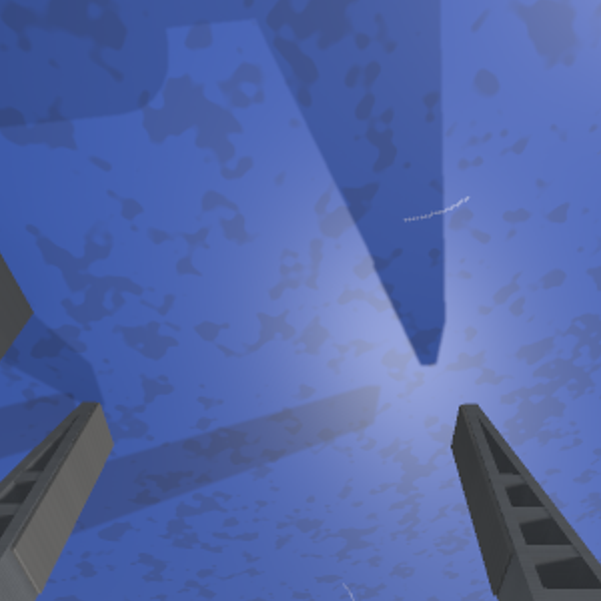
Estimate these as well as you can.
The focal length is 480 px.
proximity winner pixel (69,349) vs pixel (291,517):
Pixel (69,349)
proximity winner pixel (579,413) vs pixel (93,269):
Pixel (93,269)
proximity winner pixel (597,473) vs pixel (489,303):
Pixel (489,303)
est. distance pixel (291,517) to pixel (69,349):
9 centimetres
distance camera to pixel (515,163):
9 centimetres
